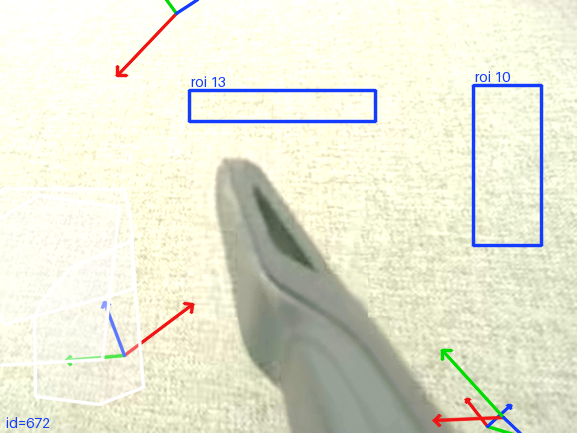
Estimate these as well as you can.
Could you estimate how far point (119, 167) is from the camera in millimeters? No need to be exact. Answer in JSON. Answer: {"result_mm": 205}
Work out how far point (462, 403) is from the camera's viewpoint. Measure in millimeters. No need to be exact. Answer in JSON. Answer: {"result_mm": 158}
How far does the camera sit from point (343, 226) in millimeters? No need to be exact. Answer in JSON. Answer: {"result_mm": 189}
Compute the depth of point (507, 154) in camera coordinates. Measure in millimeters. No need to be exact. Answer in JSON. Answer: {"result_mm": 207}
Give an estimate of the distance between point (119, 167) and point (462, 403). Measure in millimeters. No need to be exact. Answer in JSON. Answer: {"result_mm": 110}
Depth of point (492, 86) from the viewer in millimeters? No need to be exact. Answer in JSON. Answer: {"result_mm": 229}
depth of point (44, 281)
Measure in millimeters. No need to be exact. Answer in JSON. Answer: {"result_mm": 176}
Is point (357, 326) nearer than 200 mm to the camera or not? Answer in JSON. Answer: {"result": true}
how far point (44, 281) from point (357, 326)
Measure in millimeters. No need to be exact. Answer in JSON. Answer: {"result_mm": 118}
